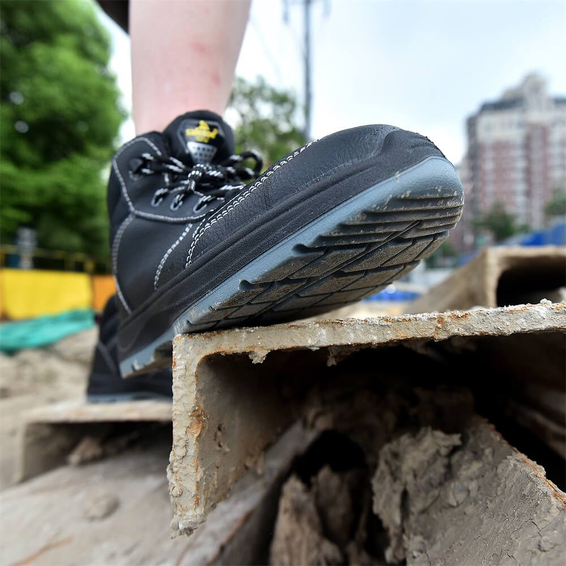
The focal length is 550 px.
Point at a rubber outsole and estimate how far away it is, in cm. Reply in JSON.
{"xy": [332, 258], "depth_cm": 35.5}
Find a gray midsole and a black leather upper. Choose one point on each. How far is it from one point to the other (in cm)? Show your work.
Gray midsole: at (307, 236), depth ~ 34.2 cm
Black leather upper: at (246, 213), depth ~ 37.1 cm
Offset across the image ~ 4.3 cm
Depth offset = 37.1 - 34.2 = 2.9 cm
Distance = sqrt(offset across the image**2 + depth offset**2) = sqrt(4.3**2 + 2.9**2) = 5.2 cm
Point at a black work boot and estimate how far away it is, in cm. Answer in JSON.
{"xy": [266, 227], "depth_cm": 35.9}
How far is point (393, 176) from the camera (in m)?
0.332
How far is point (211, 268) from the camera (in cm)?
38.0
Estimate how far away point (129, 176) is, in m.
0.499
